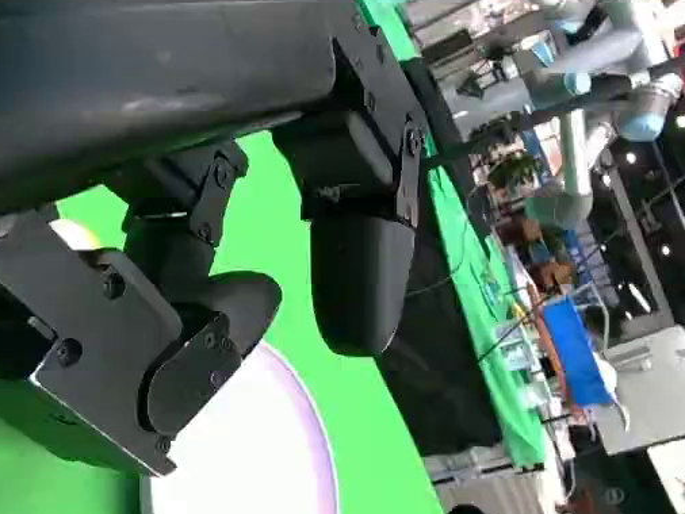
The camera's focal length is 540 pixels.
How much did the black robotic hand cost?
Can't tell from the photo.
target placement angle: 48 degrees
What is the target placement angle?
The target placement angle is 48 degrees.
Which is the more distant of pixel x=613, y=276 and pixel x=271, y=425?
Pixel x=613, y=276
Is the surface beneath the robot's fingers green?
Yes, the surface beneath the fingers is bright green.
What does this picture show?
A black robotic hand is held over a bright green surface with a round, pale object on it, with robot arms and a cluttered workspace in the background.
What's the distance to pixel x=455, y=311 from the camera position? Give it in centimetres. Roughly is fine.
107 cm
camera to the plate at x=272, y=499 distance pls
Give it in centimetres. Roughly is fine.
38 cm
